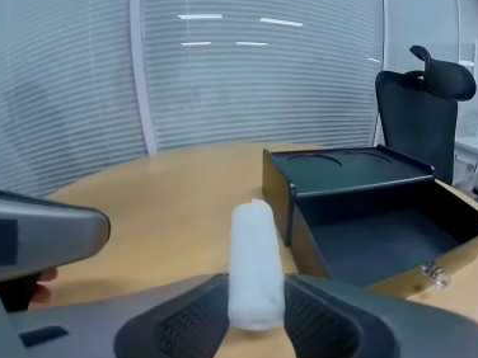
What's nearer the camera in this picture, the white rolled cylinder or the open black box?
[A] the white rolled cylinder
[B] the open black box
Answer: [A]
Check whether the width of the white rolled cylinder is under 5cm.
[A] Yes
[B] No
Answer: [A]
